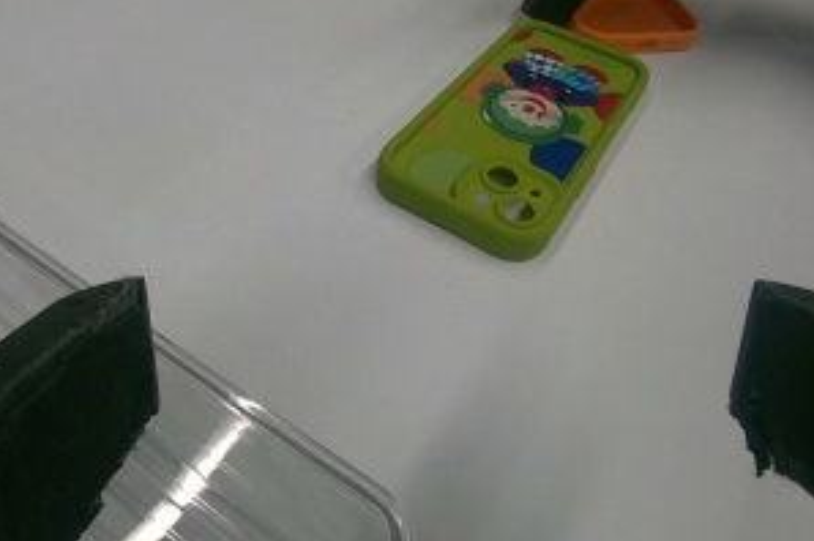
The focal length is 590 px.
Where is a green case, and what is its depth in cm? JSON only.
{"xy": [514, 137], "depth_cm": 25.1}
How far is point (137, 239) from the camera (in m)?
0.215
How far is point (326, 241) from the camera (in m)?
0.221
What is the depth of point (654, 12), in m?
0.351
